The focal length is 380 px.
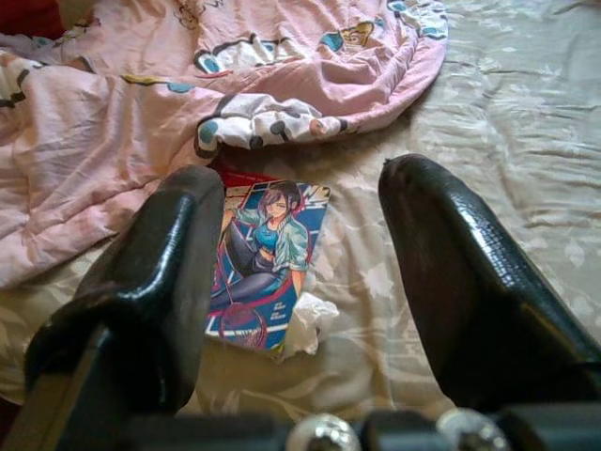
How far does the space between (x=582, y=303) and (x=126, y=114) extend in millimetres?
545

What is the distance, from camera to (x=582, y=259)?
1.315 feet

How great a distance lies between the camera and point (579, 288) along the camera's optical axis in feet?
1.25

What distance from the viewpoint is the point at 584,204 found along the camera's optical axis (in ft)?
1.46

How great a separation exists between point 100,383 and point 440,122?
0.57 m

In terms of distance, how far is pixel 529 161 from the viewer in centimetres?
49.4

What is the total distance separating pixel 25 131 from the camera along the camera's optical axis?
1.420ft

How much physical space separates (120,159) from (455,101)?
0.48m

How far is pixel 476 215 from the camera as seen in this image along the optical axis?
65 millimetres

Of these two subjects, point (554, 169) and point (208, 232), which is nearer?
point (208, 232)

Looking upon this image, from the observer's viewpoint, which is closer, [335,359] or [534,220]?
[335,359]

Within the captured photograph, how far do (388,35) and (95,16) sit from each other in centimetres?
53.1

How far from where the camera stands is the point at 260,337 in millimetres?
342

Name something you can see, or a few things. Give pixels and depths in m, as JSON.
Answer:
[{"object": "crumpled white tissue", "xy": [305, 324], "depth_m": 0.323}, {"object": "comic book", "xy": [268, 258], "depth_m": 0.393}]

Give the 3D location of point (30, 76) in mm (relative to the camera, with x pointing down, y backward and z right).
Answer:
(-175, -449, -319)

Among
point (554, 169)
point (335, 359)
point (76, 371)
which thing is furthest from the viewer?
point (554, 169)

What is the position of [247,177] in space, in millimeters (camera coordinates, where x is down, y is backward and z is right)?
(-56, -459, -61)

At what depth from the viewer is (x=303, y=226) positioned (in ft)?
1.37
